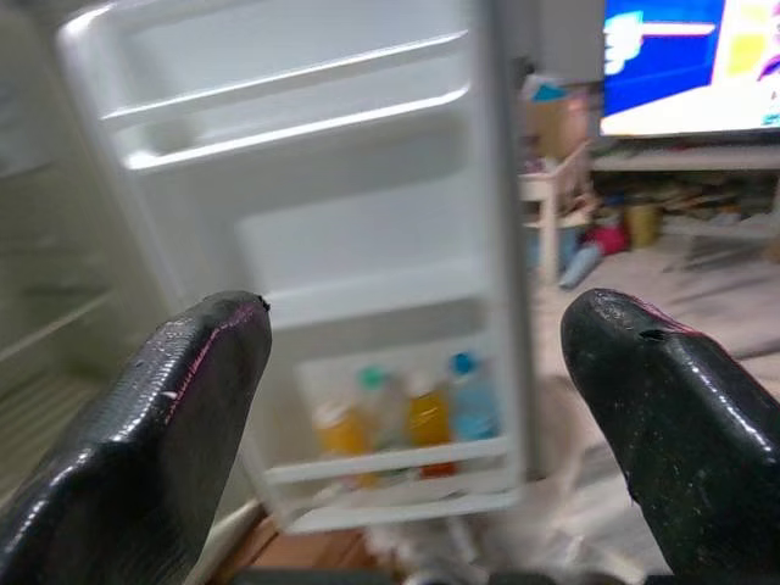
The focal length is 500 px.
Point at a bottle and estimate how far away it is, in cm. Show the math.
Location: (475, 413)
Endpoints: (453, 397), (493, 395)
Apparent span = √((493 - 453)² + (397 - 395)²) = 40 px
Physical span ≈ 5.1 cm
Depth = focal length · physical span / apparent span = 500 · 5.1 / 40 = 63.8 cm
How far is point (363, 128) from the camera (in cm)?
47.0
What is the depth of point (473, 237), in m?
0.547
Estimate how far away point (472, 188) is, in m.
0.480
